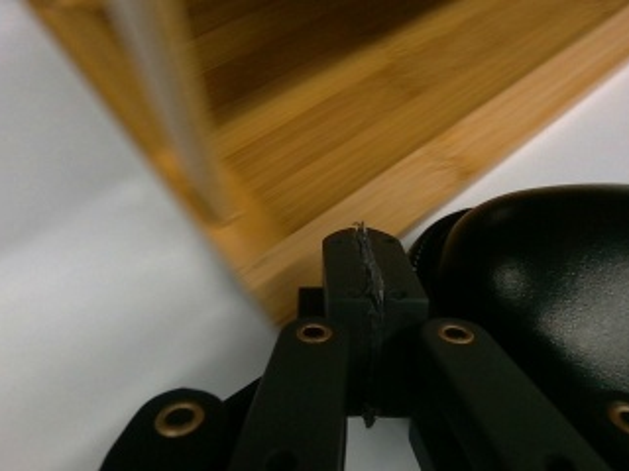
i need the depth for pixel 458,93
I need it in mm.
168 millimeters

depth of pixel 10,69
I need it in mm.
183 millimeters

In this picture, how far from the camera is pixel 622,91? I need it in mm.
178 millimeters

Do you think pixel 411,44 or pixel 61,440 is closer to the camera?
Pixel 61,440

Please tell me the depth of pixel 547,77 as seen from the camera. I need it in mm.
169 millimeters

What's the camera depth reading for pixel 16,53? I need it in mm.
187 millimeters

How far off is pixel 10,69 from pixel 547,77? I need it in mm.
224 millimeters

